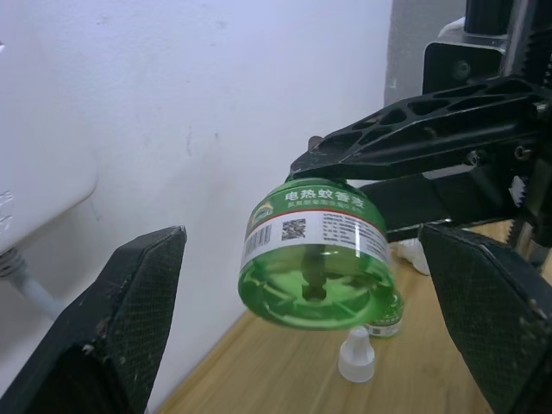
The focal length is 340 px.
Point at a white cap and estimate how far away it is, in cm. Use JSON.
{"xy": [357, 355], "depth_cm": 26.0}
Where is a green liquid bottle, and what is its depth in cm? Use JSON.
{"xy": [315, 272], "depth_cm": 8.6}
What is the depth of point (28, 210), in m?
0.13
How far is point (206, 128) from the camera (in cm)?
24.3
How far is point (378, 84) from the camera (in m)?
0.61
